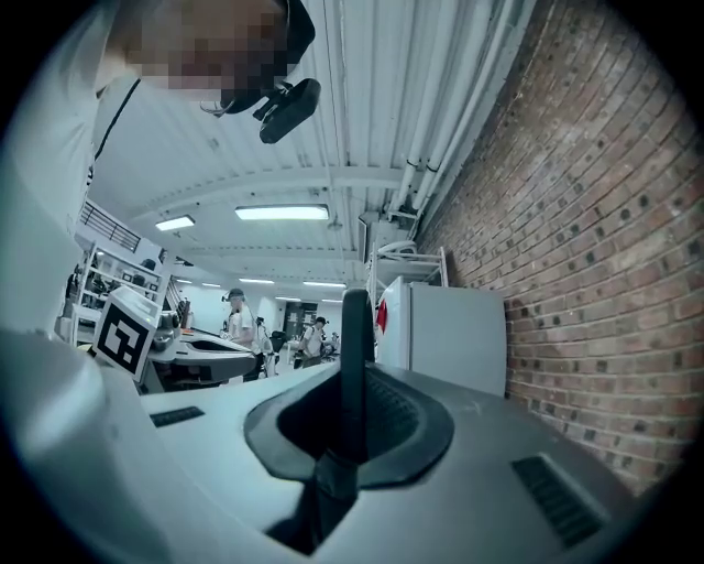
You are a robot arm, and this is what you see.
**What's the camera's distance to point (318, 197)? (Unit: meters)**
1.998 m.

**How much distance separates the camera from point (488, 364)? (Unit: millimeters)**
566 mm or so.

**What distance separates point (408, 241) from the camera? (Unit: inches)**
Around 55.3 in.

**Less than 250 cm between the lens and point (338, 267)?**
No

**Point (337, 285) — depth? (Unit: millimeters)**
Its depth is about 3849 mm.

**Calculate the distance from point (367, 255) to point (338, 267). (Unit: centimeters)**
About 94.9 cm apart.

